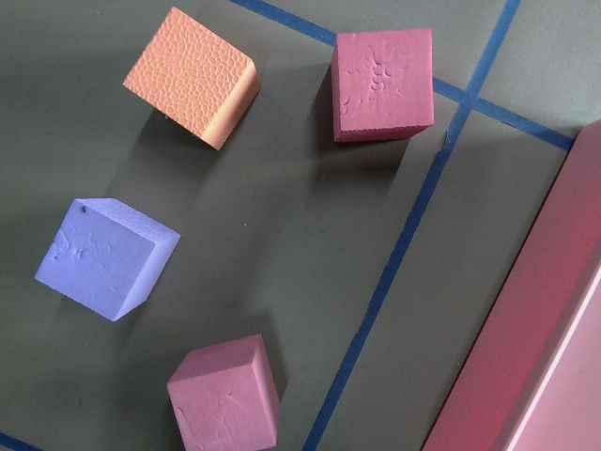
<question>Based on this photo, what's the distance between the dark pink cube near <383, 84> and pixel <33, 384>? Use a full sentence.</question>
<answer>The estimated distance from pixel <33, 384> to the dark pink cube near <383, 84> is 35.2 centimetres.</answer>
<question>depth of the dark pink cube near <383, 84>
Use a full sentence.</question>
<answer>The camera's distance to the dark pink cube near <383, 84> comes out to 27.7 centimetres.</answer>
<question>Find the distance between the purple cube near <103, 258> and the orange cube near <192, 76>. Reply in plain English.</question>
<answer>Straight-line distance, the purple cube near <103, 258> to the orange cube near <192, 76>: 13.1 centimetres.</answer>
<question>How much distance separates the camera from the purple cube near <103, 258>? Use a full sentence.</question>
<answer>The z-distance from the camera to the purple cube near <103, 258> is 28.3 centimetres.</answer>
<question>quick q: the orange cube near <192, 76> under 20 centimetres from the cam?</question>
<answer>No</answer>
<question>Estimate the distance between the camera and pixel <426, 166>. Use a full sentence.</question>
<answer>The z-distance from the camera to pixel <426, 166> is 33.7 centimetres.</answer>
<question>Which is at less depth: pixel <33, 384> or pixel <382, 66>? Use a full sentence.</question>
<answer>Comparing how far pixel <33, 384> and pixel <382, 66> are from the camera, the nearer is pixel <382, 66>.</answer>
